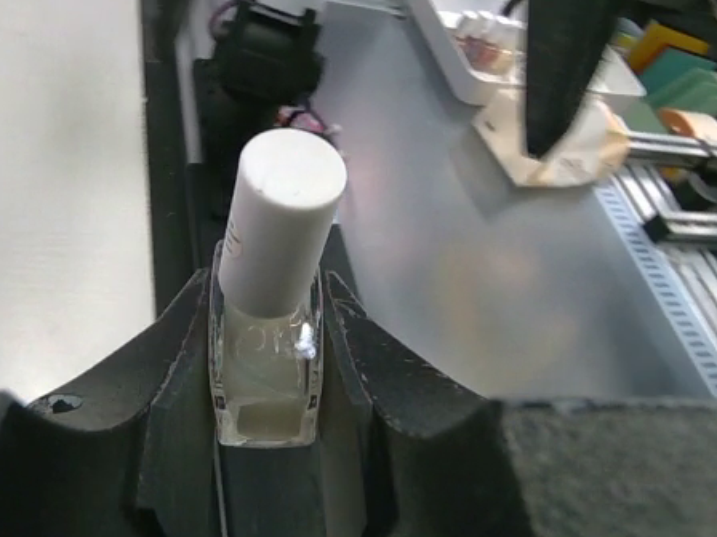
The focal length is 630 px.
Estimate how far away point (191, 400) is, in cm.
8.9
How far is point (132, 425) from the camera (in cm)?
6.3
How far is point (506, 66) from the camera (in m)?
0.762
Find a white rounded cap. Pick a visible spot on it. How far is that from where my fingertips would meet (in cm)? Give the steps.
Where the fingertips would meet: at (268, 285), depth ≈ 14.9 cm
White rounded cap: at (292, 178), depth ≈ 8.6 cm
Ahead = object depth - fingertip depth = 8.6 - 14.9 = -6.3 cm
Right of the fingertips ≈ 0.4 cm
Down from the fingertips ≈ -2.2 cm
Distance = sqrt(ahead^2 + right^2 + down^2) = sqrt((-6.3)^2 + 0.4^2 + (-2.2)^2) = 6.7 cm
